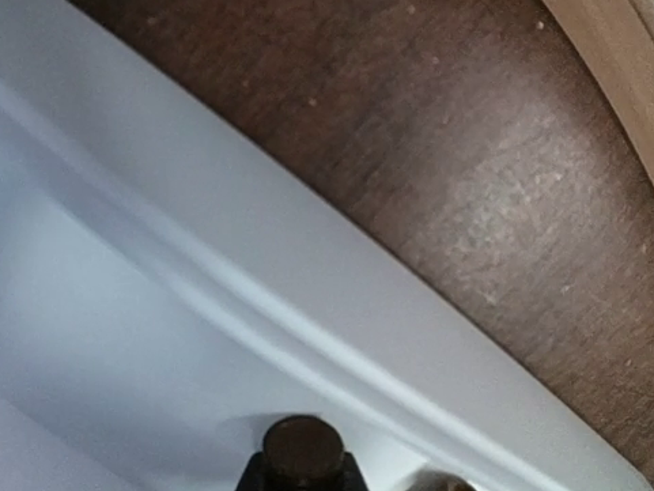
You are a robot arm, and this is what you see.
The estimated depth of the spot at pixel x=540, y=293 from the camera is 8.4 cm.
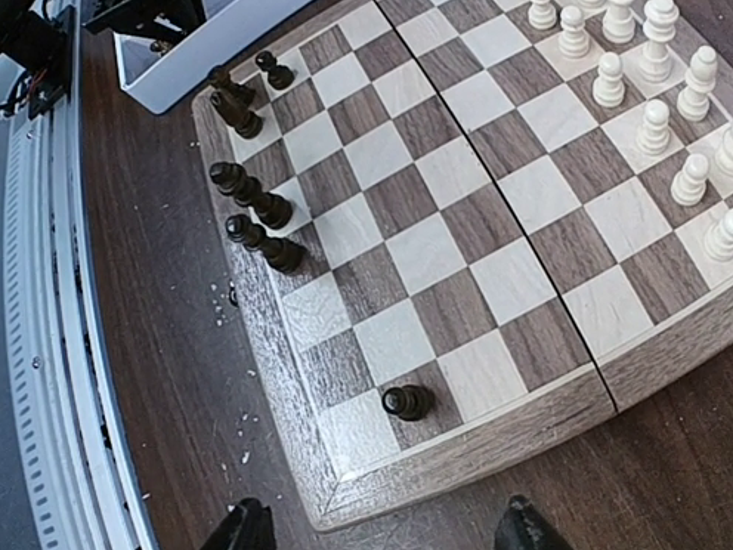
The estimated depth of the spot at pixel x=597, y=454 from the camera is 19.6 cm.
